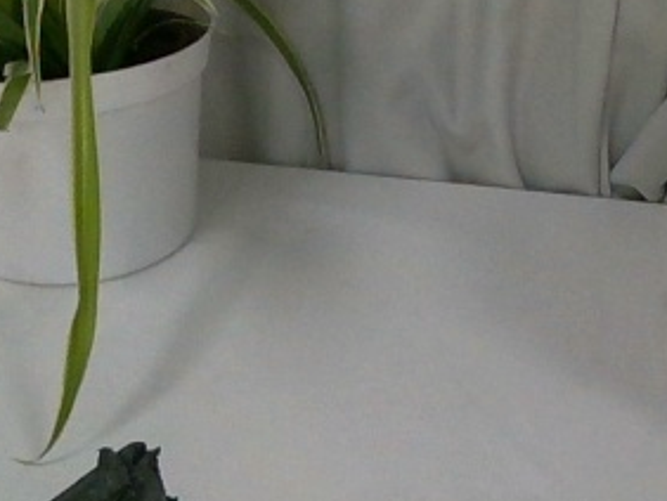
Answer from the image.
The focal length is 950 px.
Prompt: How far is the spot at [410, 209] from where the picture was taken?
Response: About 0.654 m.

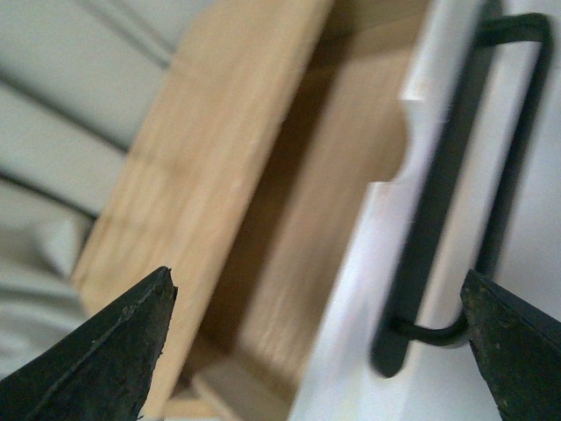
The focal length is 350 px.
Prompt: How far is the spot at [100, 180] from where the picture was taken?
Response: About 0.399 m.

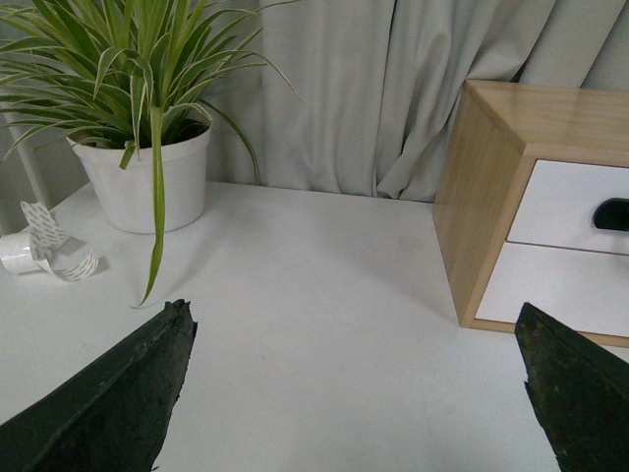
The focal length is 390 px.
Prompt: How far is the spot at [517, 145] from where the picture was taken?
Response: About 0.324 m.

